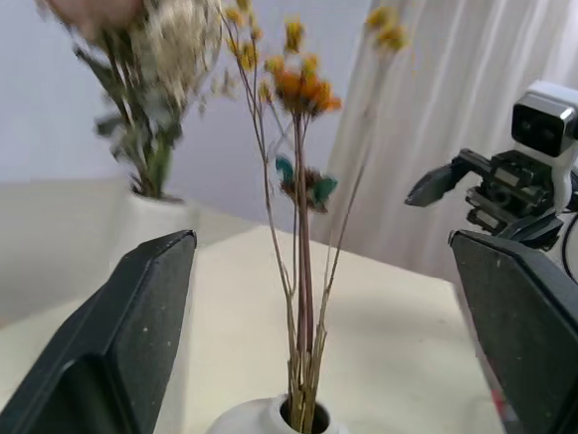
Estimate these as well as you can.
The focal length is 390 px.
Q1. In this photo, does the surface at 150,106 lie less than 0.41 m from the point the shot was taken from?
a. Yes b. No
A1. a.

Q2. Please give distance of the surface at 150,106 from the surface at 554,343.
a. 0.185 m b. 0.089 m
A2. a.

Q3. Quick one: the surface at 528,107 or the surface at 508,56, which is farther out from the camera?
a. the surface at 528,107 b. the surface at 508,56
A3. b.

